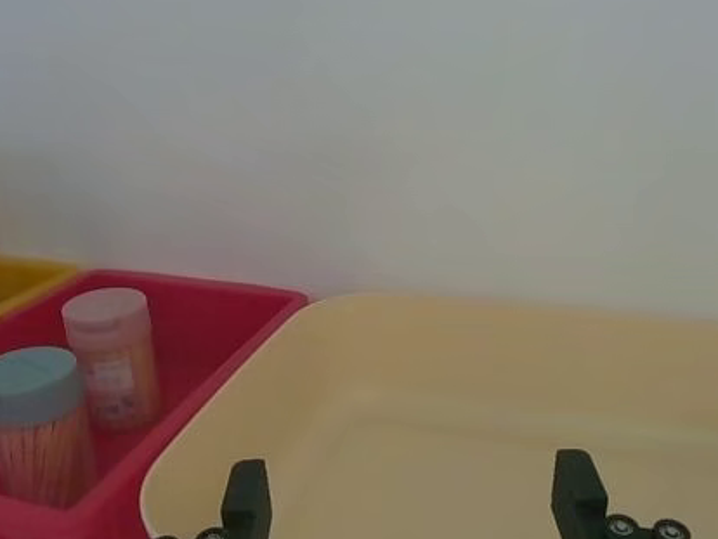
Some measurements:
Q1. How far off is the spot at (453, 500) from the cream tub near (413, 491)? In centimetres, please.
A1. 2.3 centimetres

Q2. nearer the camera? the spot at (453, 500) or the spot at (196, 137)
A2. the spot at (453, 500)

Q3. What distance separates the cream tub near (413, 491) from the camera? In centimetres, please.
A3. 37.1 centimetres

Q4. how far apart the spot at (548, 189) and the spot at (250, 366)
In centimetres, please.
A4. 19.9 centimetres

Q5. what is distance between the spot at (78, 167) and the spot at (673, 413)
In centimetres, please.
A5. 43.1 centimetres

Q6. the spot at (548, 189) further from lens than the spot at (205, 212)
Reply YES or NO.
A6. NO

